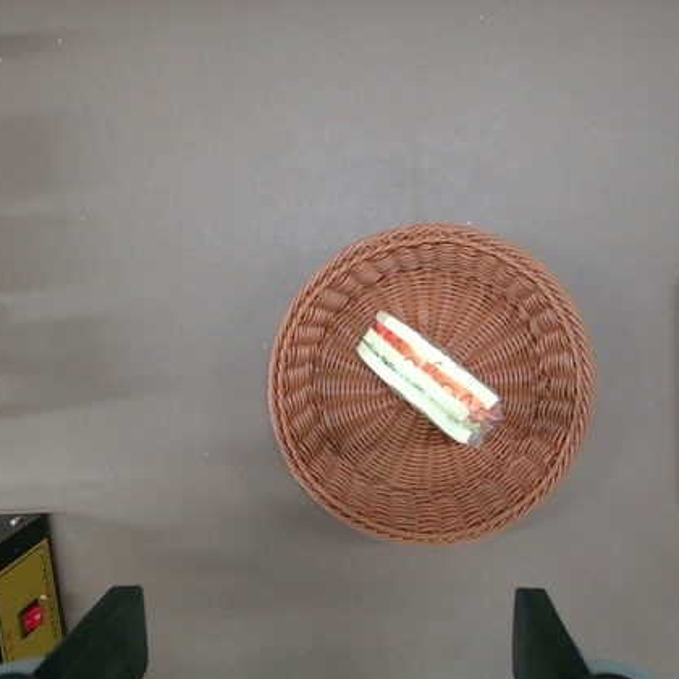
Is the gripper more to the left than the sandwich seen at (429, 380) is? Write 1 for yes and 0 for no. 1
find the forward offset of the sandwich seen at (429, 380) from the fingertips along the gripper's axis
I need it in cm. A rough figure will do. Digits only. 36
